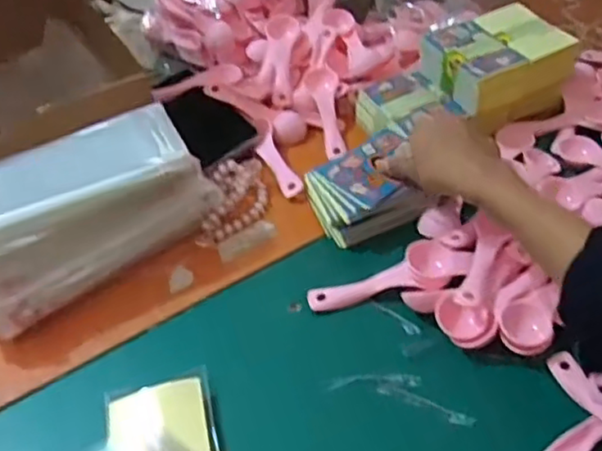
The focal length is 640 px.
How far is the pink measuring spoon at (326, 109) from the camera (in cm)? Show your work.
Opposite edges: (318, 68), (343, 153)
True size across the line of sight ≈ 9.0 cm
Size in pixels = √((343 - 318)² + (153 - 68)²) = 89 px
Depth = focal length × true size / size in pixels = 640 × 9.0 / 89 = 64.7 cm
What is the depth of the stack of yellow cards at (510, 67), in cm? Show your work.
Opposite edges: (437, 90), (578, 40)
True size across the line of sight ≈ 15.0 cm
Size in pixels = √((578 - 437)² + (90 - 40)²) = 150 px
Depth = focal length × true size / size in pixels = 640 × 15.0 / 150 = 64.0 cm
